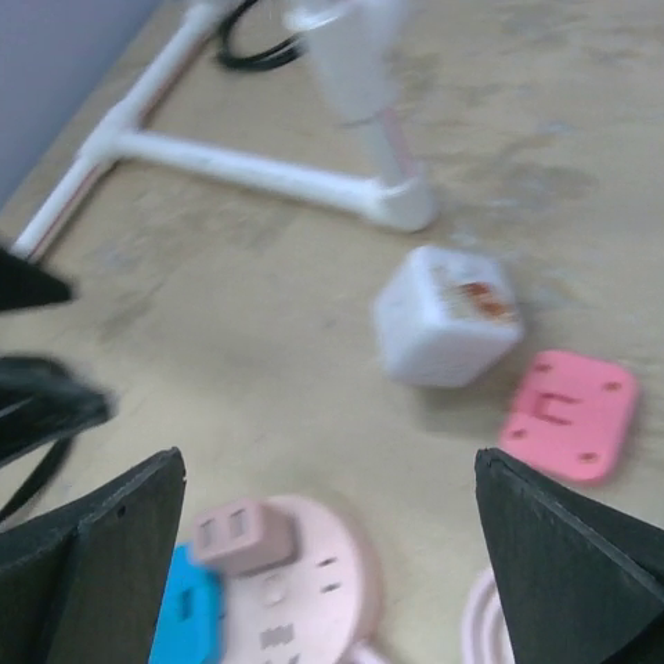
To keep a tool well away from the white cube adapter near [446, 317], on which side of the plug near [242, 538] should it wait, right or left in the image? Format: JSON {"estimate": "left"}
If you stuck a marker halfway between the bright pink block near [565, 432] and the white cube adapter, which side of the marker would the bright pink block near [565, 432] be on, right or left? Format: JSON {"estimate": "right"}
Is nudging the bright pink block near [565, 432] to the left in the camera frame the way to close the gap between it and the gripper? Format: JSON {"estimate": "yes"}
